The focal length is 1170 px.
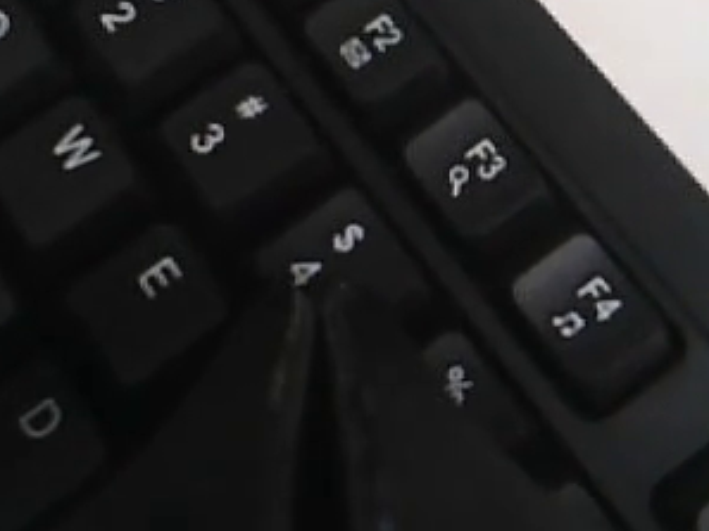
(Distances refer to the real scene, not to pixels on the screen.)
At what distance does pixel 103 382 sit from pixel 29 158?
1.07 inches

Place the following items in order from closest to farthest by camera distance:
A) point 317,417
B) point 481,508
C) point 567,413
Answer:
point 481,508
point 317,417
point 567,413

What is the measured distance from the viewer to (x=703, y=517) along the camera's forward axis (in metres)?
0.12

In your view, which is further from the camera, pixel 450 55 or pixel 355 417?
pixel 450 55

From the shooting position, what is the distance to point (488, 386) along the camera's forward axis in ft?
0.42

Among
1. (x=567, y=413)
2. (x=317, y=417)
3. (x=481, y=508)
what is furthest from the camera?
(x=567, y=413)

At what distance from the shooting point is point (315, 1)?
0.14 metres

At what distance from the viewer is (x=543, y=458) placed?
0.416ft

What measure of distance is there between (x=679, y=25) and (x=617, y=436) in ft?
0.19

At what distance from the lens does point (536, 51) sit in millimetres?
136

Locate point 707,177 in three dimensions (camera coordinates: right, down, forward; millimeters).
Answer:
(45, -11, 152)

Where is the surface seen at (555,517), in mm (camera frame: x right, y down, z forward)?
(13, 16, 78)

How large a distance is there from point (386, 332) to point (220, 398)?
0.72 inches

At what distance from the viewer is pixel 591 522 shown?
4.96 inches

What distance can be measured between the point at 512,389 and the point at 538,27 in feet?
0.14

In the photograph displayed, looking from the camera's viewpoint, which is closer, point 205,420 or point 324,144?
point 205,420

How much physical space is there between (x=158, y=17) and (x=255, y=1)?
12 mm

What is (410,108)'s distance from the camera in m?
0.13

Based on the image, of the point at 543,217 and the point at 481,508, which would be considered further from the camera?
the point at 543,217

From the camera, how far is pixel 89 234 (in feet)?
0.44

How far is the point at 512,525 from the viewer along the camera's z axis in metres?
0.07

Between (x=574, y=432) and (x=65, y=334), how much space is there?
0.06 m

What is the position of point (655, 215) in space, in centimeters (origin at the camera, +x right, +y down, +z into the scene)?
(3.3, -0.6, 13.2)
